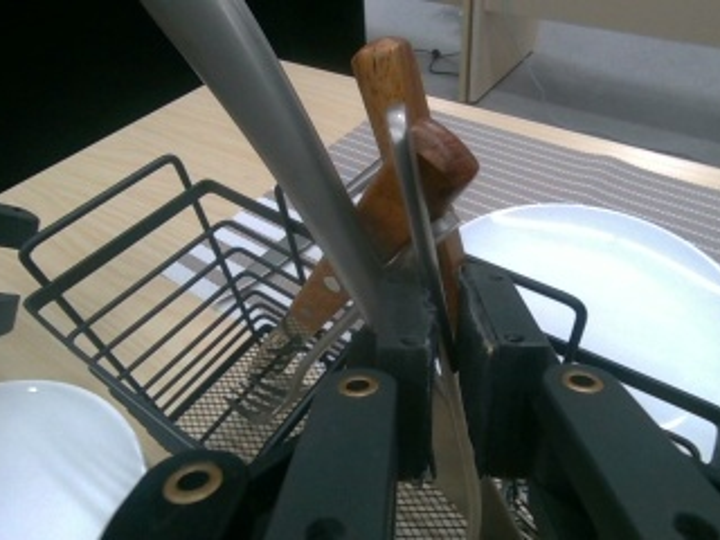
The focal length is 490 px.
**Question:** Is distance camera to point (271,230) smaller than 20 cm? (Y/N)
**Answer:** N.

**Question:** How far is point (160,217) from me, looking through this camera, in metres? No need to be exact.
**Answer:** Depth: 0.20 m.

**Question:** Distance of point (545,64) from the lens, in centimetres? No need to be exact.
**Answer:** 198 cm from the camera.

